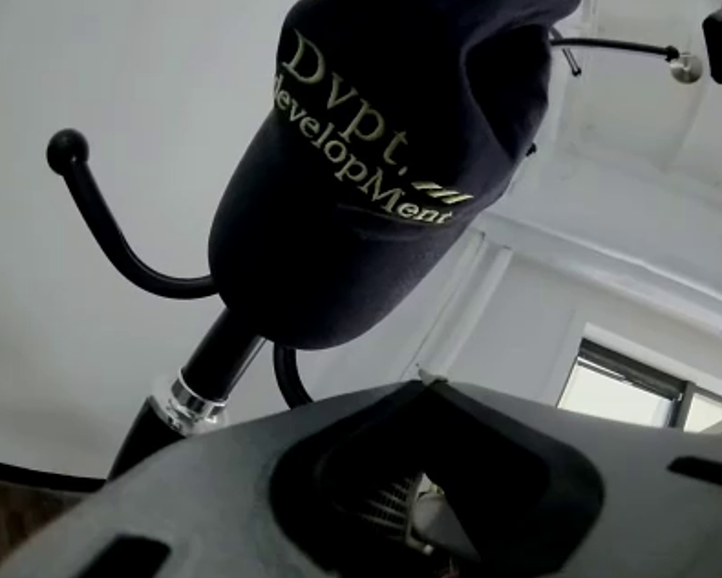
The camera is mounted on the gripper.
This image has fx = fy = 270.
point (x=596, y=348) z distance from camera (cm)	138
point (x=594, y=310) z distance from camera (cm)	130
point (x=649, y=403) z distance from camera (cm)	118
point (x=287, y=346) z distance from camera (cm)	15
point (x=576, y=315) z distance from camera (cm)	133
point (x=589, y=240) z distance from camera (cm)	107
